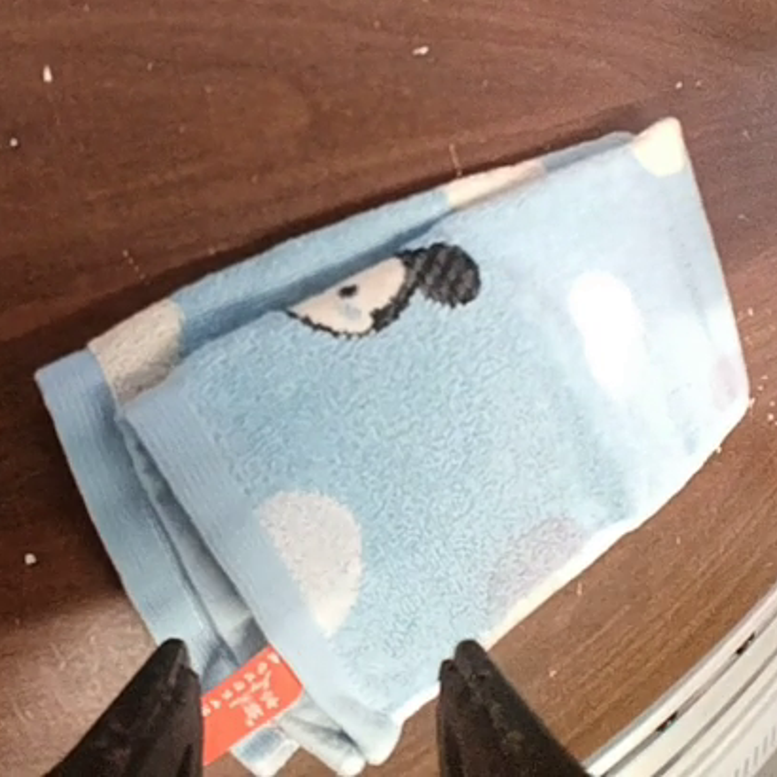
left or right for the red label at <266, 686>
For the red label at <266, 686>, it's left.
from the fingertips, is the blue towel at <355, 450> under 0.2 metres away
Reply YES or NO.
YES
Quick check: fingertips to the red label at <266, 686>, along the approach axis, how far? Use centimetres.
About 3.0 centimetres.
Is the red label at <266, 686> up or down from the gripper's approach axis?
You'd move down.
